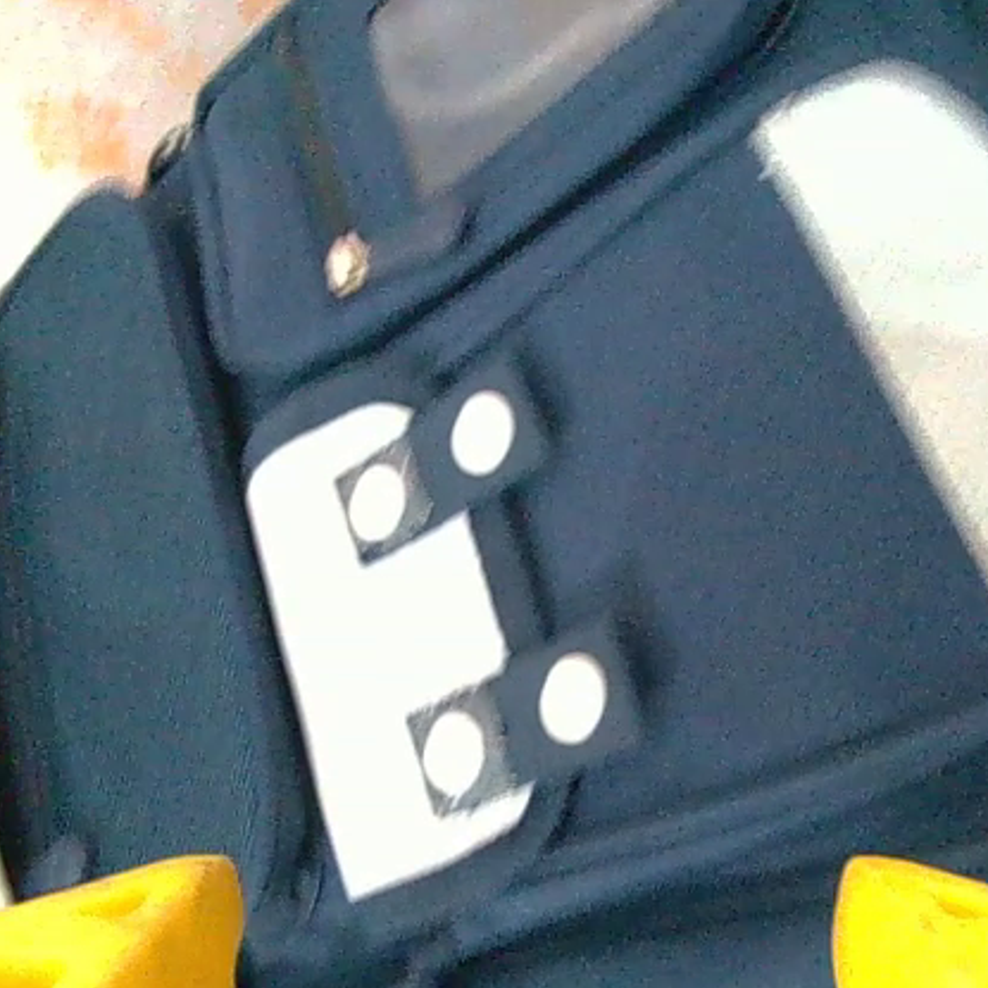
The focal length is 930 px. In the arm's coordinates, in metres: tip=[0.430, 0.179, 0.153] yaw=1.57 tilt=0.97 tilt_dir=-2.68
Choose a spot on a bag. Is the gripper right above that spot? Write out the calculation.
Bag: at (627, 458)
Where the gripper would land: (818, 907)
Error right in the image ≈ -0.021 m
Error up in the image ≈ 0.083 m
Image right, in the arm's axes = (cos(yaw), sin(yaw)) = (cos(1.57), sin(1.57)) = (0.001, 1.000)
Image up, in the arm's axes = (-sin(yaw), cos(yaw)) = (-1.000, 0.001)
Move = error right * image right + error up * image up = -0.021 * (0.001, 1.000) + 0.083 * (-1.000, 0.001) = (-0.083, -0.021) m
Goal = tip + move = (0.430, 0.179) + (-0.083, -0.021) = (0.347, 0.158) m
Distance to move = sqrt((-0.083)^2 + (-0.021)^2) = 0.086 m
Lined up (within 0.02 m)? 0.086 >= 0.02, so no
